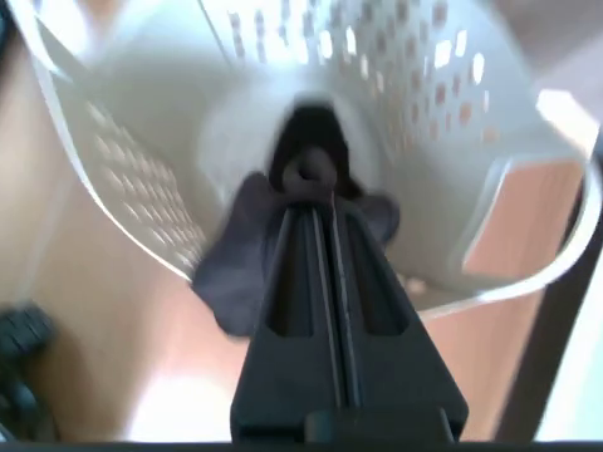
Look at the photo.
From where the picture was taken, the spot at (442, 237) is about 43.3 centimeters away.
A straight line from the spot at (509, 284) to the spot at (108, 371) would be 60.5 centimeters long.
The distance from the camera to the spot at (108, 371) is 64.2 centimeters.
From the lens, the spot at (538, 431) is about 61.6 centimeters away.
The distance from the spot at (538, 431) to the spot at (180, 394) is 55.8 centimeters.
In this image, the depth of the spot at (180, 394) is roughly 65.1 centimeters.
The depth of the spot at (593, 412) is 54.8 centimeters.
